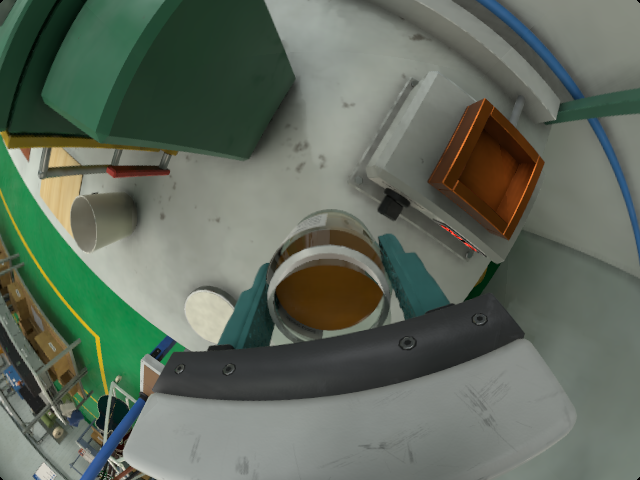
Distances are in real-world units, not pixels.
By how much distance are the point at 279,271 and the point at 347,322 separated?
0.06m

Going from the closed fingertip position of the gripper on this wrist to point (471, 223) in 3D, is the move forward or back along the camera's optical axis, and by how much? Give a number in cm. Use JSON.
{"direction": "forward", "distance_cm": 6.6}

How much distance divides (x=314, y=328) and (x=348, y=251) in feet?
0.21

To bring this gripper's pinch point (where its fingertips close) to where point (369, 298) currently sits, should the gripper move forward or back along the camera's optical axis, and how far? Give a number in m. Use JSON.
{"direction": "back", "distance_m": 0.020}

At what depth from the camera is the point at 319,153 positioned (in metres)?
0.30

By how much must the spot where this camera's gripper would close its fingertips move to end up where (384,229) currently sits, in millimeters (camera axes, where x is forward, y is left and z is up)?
(169, -83, 29)

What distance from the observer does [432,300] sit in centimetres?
8.0

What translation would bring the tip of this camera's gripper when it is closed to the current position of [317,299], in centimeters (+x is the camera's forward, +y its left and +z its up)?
(-1.8, 0.7, -2.0)

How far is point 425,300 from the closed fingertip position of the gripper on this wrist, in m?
0.08

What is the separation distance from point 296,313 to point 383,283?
5.9cm

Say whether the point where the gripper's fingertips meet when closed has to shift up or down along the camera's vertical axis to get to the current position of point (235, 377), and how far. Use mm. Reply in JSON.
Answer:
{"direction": "down", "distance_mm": 24}

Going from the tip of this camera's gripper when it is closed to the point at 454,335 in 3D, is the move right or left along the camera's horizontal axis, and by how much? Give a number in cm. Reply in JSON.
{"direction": "right", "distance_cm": 2.8}

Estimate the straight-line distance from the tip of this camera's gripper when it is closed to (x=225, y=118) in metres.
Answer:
0.16

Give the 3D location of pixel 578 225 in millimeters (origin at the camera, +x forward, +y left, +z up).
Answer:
(481, -897, 50)

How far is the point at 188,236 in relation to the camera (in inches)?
13.34

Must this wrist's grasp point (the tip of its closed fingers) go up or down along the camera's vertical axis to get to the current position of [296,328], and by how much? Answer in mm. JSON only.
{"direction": "down", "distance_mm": 38}

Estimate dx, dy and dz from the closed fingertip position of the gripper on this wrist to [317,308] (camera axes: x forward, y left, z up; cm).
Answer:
(-1.7, 0.7, -2.5)

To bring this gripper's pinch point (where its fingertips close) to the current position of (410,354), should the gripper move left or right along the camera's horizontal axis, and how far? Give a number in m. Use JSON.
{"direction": "right", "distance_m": 0.016}

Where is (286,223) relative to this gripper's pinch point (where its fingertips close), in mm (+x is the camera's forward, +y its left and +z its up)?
(174, 51, 37)

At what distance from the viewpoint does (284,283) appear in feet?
0.43
